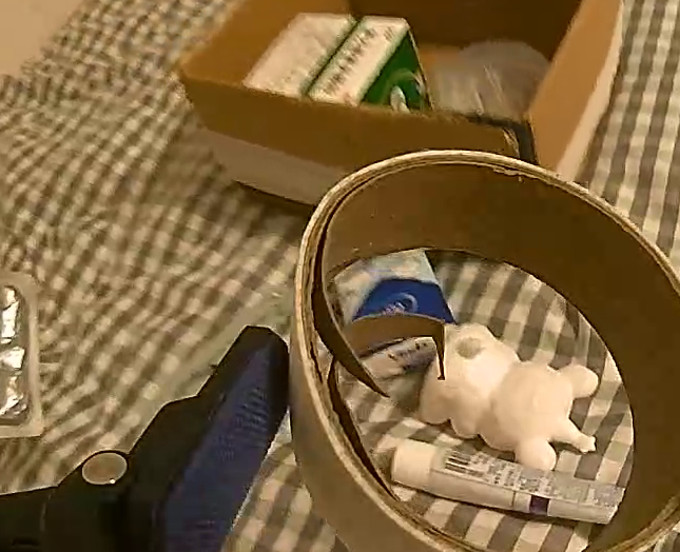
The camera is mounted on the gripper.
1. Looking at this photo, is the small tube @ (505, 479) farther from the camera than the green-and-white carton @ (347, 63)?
no
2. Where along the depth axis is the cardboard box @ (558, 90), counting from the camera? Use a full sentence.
In camera coordinates, the cardboard box @ (558, 90) has a depth of 26.9 centimetres.
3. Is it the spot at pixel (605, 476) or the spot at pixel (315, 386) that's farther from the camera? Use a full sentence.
In terms of distance to the camera, between the spot at pixel (605, 476) and the spot at pixel (315, 386) the larger belongs to the spot at pixel (605, 476).
